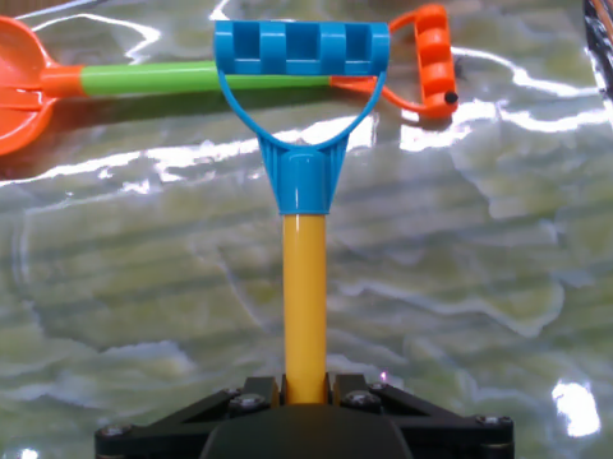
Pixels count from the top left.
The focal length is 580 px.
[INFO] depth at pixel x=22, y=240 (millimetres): 401
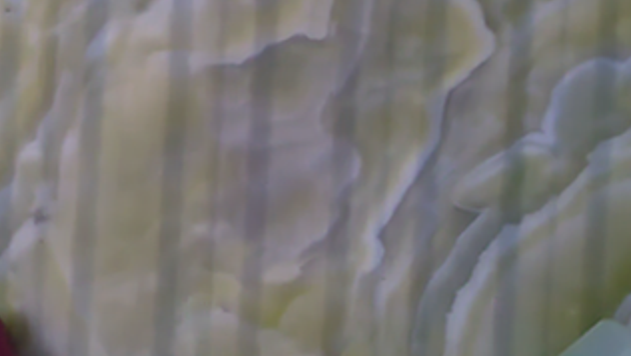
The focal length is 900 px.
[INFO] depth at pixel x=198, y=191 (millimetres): 419
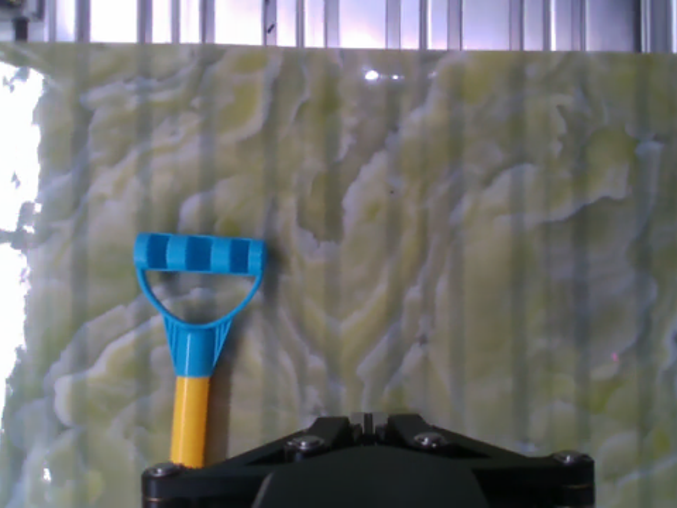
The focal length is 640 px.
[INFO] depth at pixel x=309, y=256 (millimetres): 407
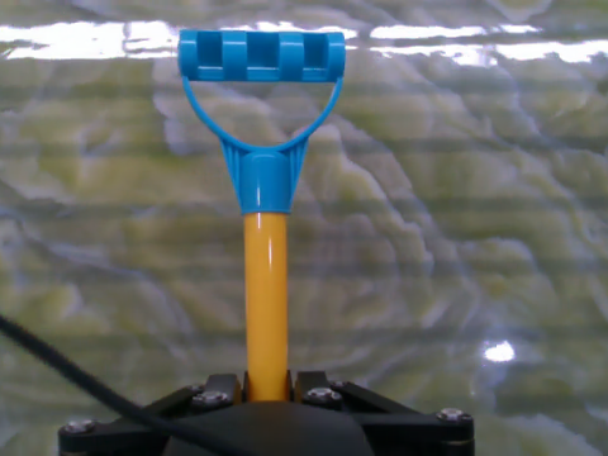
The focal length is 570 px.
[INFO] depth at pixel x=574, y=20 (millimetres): 394
